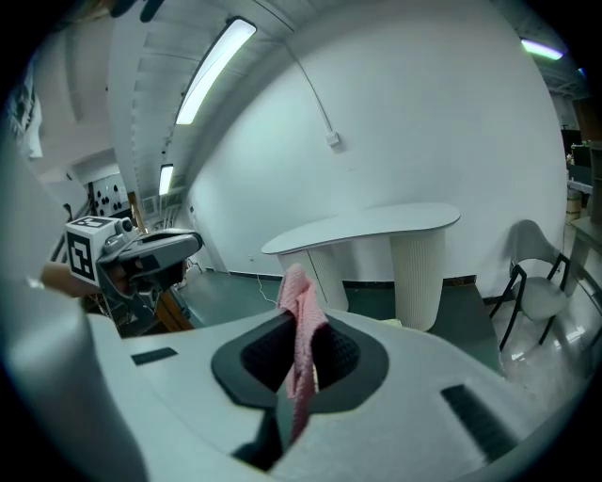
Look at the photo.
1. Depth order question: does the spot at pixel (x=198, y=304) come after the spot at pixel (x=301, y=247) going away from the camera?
Yes
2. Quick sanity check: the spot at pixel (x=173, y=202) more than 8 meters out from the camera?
No
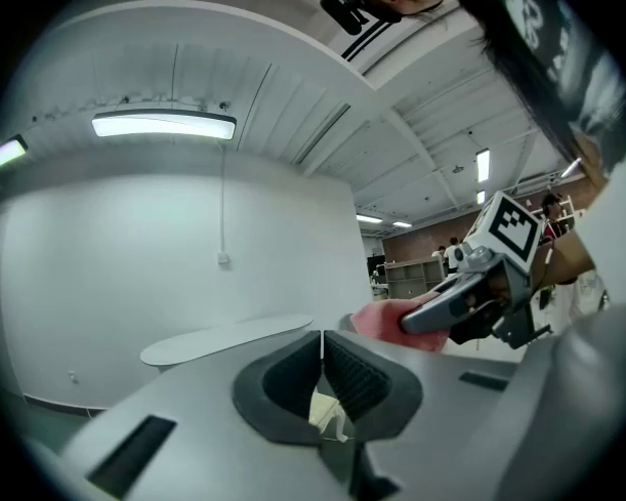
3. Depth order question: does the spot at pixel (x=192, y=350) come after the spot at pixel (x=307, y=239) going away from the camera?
No
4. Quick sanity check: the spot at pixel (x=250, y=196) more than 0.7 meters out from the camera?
Yes
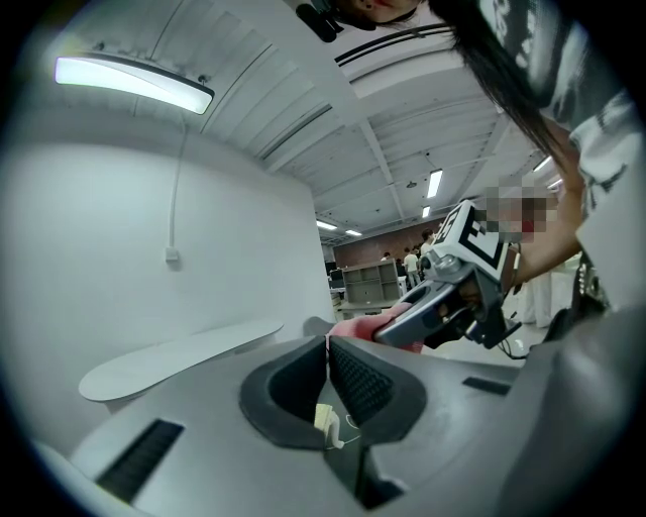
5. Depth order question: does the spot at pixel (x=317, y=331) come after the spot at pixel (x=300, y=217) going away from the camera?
No
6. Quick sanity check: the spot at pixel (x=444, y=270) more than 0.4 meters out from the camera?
No
